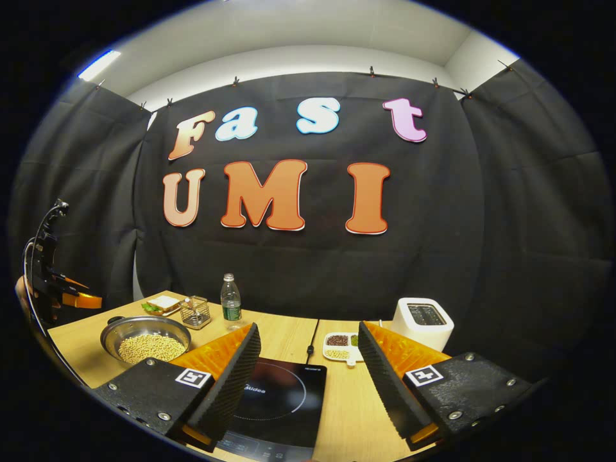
Tell which is farther away: point (179, 166) or point (427, 126).
point (179, 166)

How far does the camera sit from point (259, 194)? [centimeters] Number only.
73.0

What's the camera depth reading for point (384, 199)? [centimeters] Number only.
66.9

In three-dimensional space, how far apart are point (384, 199) and point (259, 194)? [centimeters] Number only.
44.4

Compute the depth of point (237, 364) in camera coordinates. [centimeters] Number only.
8.6

What's the range from the camera to point (167, 299)? [centimeters] Number only.
63.6

Depth of point (298, 254) from the viewer? [centimeters] Number only.
72.9

